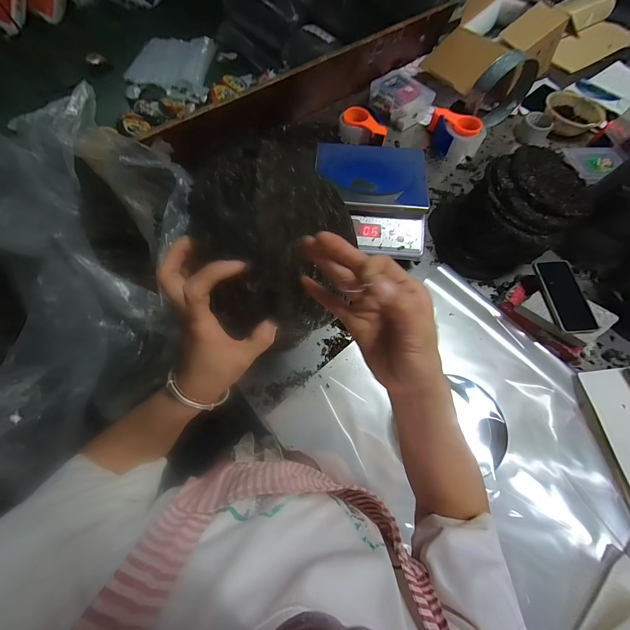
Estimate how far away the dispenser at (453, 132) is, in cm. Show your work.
Edge pixels: (428, 124), (481, 143)
Physical size ≈ 17.5 cm
Apparent size = √((481 − 428)² + (143 − 124)²) = 56 px
Focal length ≈ 280 px
Depth = focal length × physical size ÷ apparent size = 280 × 17.5 ÷ 56 = 87.5 cm
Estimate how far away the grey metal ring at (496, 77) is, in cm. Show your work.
Edge pixels: (536, 60), (481, 119)
Physical size ≈ 25.2 cm
Apparent size = √((536 − 481)² + (119 − 60)²) = 81 px
Depth = focal length × physical size ÷ apparent size = 280 × 25.2 ÷ 81 = 87.1 cm
